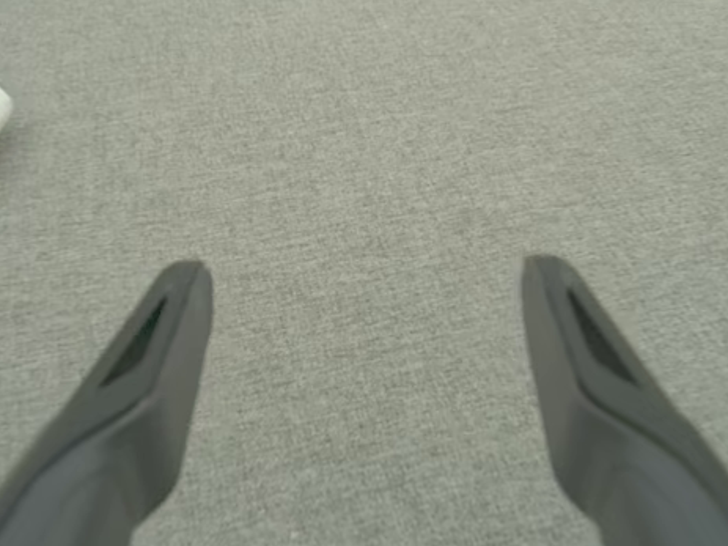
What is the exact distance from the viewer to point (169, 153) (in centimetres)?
25.2

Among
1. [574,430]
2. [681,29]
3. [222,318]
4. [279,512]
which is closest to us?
[574,430]

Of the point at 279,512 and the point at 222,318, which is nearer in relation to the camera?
the point at 279,512

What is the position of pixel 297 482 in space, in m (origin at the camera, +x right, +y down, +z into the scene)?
(-0.015, 0.047, 0.178)

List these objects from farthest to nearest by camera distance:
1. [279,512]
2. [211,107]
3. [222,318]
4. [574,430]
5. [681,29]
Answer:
[681,29], [211,107], [222,318], [279,512], [574,430]

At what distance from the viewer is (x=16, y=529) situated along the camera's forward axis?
68 millimetres

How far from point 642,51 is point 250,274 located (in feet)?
0.603

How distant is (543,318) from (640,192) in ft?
0.520

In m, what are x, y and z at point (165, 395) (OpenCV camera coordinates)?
(-0.022, 0.013, 0.085)

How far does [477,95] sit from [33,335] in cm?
16.8

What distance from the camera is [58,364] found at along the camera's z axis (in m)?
0.196

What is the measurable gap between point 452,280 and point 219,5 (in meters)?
0.185

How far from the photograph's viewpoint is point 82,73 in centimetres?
28.6

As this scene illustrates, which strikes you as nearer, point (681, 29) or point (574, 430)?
point (574, 430)

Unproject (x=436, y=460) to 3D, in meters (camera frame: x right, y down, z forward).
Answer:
(0.016, 0.043, 0.182)

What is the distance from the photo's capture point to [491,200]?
23.8 centimetres

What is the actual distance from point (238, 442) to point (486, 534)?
0.059 m

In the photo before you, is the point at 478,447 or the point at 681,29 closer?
the point at 478,447

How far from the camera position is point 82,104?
0.272m

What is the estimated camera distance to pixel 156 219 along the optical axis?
0.756 ft

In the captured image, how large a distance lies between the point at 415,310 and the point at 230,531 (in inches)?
2.89

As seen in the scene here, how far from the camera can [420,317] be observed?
0.208 meters

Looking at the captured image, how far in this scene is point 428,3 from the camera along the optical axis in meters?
0.325
